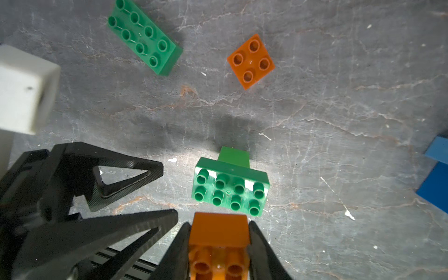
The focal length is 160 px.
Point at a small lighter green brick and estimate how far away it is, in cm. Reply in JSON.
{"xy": [231, 186], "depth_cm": 12.9}
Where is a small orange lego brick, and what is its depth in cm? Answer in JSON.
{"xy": [251, 62], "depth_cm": 13.8}
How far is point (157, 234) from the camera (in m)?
0.120
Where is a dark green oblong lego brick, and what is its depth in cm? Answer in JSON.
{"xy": [156, 49], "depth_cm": 14.7}
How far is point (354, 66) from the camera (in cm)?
14.3
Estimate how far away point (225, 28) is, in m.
0.150
